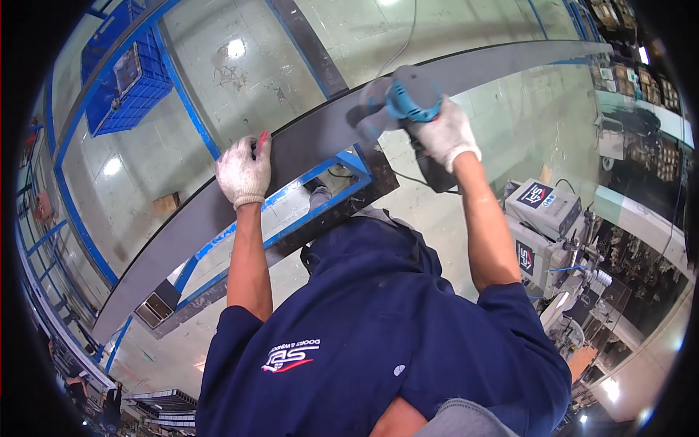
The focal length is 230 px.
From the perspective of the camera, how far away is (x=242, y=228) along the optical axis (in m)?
0.369

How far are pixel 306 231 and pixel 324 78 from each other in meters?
0.368

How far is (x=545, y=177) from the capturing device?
6.287ft

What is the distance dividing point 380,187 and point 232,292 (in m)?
0.411

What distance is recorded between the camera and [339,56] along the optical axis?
105.8 centimetres

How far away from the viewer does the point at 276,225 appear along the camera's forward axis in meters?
1.296

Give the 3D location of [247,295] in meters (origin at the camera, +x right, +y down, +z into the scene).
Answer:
(-0.190, 0.129, 0.324)

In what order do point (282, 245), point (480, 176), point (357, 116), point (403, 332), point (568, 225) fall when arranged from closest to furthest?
point (403, 332)
point (480, 176)
point (357, 116)
point (282, 245)
point (568, 225)

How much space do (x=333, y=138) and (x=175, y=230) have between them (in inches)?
16.60

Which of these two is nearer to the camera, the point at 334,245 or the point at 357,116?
the point at 357,116

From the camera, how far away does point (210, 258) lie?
1.252 m

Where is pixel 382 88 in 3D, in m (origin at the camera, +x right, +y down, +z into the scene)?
(0.043, -0.260, 0.393)

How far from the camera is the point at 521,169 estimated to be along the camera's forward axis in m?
1.769

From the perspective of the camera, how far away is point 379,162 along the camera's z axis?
53.1cm

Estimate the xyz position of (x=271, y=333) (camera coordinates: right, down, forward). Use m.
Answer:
(-0.101, 0.131, 0.216)

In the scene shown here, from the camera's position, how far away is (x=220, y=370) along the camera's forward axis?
0.543ft

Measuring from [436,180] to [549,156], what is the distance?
2.580m

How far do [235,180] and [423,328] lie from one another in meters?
0.384

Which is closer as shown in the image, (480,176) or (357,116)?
(480,176)

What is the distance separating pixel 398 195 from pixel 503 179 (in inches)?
43.56

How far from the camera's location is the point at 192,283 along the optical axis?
1.234 metres

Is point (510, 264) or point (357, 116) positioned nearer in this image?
point (510, 264)

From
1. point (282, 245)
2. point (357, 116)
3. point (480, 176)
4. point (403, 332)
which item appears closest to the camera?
point (403, 332)
